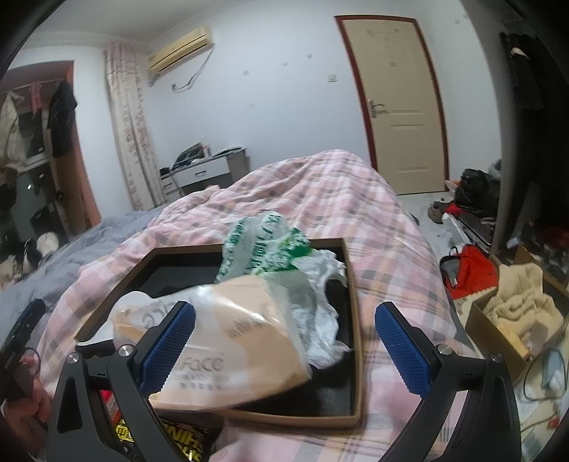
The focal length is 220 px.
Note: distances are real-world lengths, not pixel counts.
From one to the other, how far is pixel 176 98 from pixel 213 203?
2339 millimetres

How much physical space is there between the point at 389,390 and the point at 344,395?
1.44 inches

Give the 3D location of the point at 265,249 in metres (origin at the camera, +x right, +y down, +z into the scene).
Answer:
(-0.020, 0.007, 0.244)

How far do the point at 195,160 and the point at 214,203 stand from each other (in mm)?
1719

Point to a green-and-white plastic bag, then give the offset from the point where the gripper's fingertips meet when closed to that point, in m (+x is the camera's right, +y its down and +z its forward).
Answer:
[263, 245], offset (-0.023, -0.034, 0.119)

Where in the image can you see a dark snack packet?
[185,437]

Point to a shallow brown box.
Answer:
(352, 355)

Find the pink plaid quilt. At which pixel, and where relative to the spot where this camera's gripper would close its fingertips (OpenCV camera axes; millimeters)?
[320,199], offset (87, -140, 381)

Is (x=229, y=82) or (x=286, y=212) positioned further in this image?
(x=229, y=82)

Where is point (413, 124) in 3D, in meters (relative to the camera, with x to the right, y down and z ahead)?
(1.313, -1.202, 1.694)

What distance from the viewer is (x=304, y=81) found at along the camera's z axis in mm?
1711

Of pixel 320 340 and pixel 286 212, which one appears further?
pixel 286 212

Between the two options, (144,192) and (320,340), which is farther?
(144,192)

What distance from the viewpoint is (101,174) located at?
136.3 cm

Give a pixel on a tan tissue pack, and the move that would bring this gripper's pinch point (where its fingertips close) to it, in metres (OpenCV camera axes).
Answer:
[242, 341], offset (-0.026, 0.022, -0.009)

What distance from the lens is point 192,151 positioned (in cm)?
206.2

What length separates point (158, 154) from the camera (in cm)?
225.7

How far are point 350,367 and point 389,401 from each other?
0.155 feet

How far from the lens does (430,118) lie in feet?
5.275

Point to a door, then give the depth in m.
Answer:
(402, 107), 1.635 m

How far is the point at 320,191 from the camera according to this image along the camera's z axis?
0.540m

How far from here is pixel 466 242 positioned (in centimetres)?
87.7

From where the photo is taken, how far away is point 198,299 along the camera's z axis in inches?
5.35
